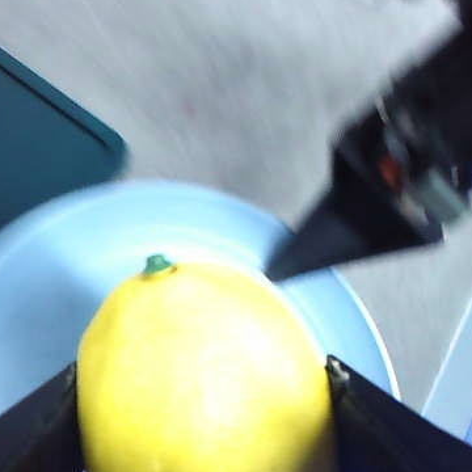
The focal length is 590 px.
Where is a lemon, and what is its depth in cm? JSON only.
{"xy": [205, 407], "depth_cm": 10.0}
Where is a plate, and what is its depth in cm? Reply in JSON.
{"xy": [80, 249], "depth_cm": 28.1}
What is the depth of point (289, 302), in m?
0.29
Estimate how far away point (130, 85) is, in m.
0.47
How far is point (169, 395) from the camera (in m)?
0.10
